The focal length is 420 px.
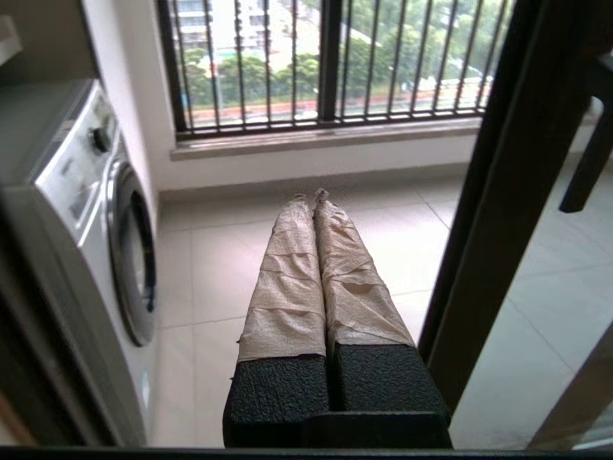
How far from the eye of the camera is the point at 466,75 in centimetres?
229.6

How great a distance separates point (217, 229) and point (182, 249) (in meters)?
0.196

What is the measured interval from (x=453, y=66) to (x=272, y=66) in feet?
3.135

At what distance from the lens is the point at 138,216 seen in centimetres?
117.8

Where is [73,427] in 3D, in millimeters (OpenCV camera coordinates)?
(-276, 234, 469)

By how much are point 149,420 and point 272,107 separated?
162.4 centimetres

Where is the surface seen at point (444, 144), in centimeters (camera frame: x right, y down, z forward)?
(74.1, -46.0, 231.6)

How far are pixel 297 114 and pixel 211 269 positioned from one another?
0.999 metres

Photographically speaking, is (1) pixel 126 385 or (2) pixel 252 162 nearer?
(1) pixel 126 385

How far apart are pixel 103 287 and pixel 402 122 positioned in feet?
6.424

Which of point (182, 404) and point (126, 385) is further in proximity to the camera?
point (182, 404)

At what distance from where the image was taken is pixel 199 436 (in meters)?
1.229

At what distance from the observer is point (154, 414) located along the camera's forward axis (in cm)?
122.5

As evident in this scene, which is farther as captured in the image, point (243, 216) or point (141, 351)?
point (243, 216)

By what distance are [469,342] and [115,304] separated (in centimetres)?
67.8

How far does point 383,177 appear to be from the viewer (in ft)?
7.756

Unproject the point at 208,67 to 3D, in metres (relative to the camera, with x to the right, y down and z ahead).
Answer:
(-0.470, -0.779, 1.974)

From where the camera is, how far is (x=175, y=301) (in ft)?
5.366

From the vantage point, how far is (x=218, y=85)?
2.066m

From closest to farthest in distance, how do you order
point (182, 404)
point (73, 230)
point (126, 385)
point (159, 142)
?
point (73, 230), point (126, 385), point (182, 404), point (159, 142)

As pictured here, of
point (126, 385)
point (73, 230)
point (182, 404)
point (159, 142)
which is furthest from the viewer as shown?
point (159, 142)

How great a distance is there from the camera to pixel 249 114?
2.195m

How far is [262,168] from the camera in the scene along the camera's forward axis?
214.2 centimetres
